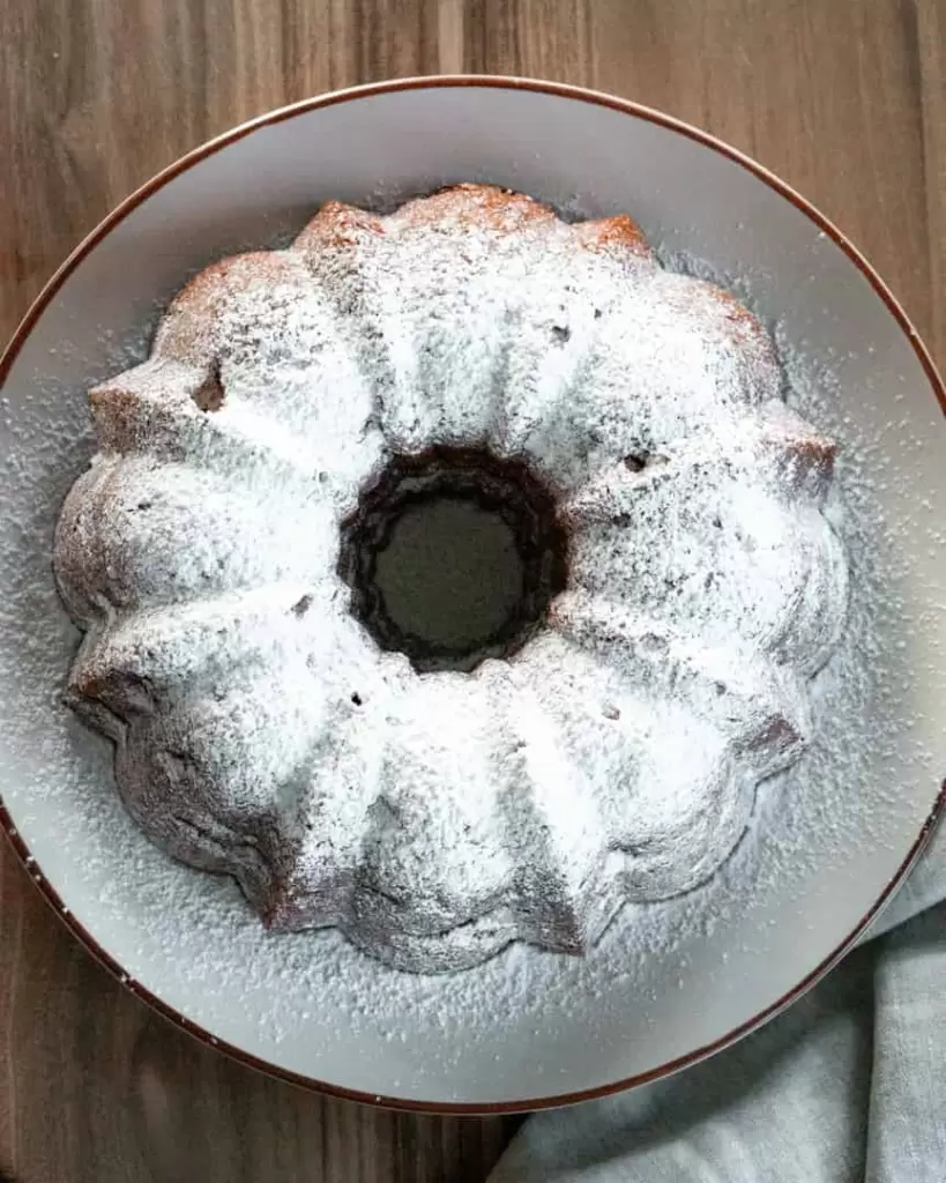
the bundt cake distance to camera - 70.6 centimeters
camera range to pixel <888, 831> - 70.4 centimeters
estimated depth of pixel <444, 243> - 66.0 centimeters
